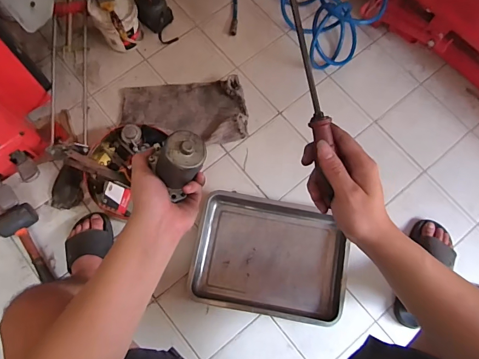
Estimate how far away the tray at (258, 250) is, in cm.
94.1
